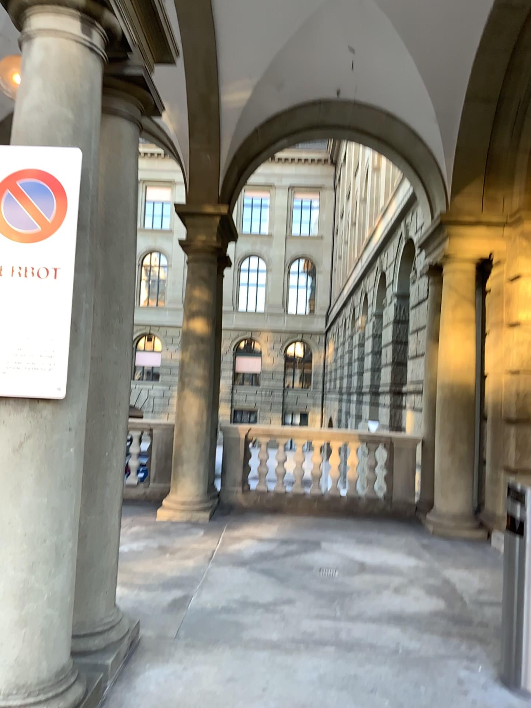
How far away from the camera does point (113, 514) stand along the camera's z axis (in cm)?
311

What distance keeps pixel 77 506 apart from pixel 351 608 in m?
2.20

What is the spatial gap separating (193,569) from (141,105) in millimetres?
3390

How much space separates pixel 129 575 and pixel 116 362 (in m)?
2.09

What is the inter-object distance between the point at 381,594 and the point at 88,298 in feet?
9.70

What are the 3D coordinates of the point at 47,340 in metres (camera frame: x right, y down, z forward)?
(-0.86, -0.02, 2.34)

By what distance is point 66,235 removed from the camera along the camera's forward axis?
7.77 feet

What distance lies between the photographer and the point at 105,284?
3068mm

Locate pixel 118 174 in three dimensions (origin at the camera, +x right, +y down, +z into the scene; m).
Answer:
(-0.80, -0.94, 3.21)

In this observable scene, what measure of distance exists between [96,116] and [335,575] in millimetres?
3728

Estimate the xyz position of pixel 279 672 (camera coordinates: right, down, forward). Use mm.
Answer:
(74, 1611, 2908)

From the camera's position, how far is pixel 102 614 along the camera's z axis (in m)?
3.09

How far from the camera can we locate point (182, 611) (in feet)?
12.2

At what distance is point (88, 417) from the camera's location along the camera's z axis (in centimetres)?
298

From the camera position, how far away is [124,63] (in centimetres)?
295

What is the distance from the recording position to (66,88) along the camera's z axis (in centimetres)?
251

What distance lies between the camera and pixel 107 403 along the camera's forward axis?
3.06 metres

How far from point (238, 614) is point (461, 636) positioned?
137 cm
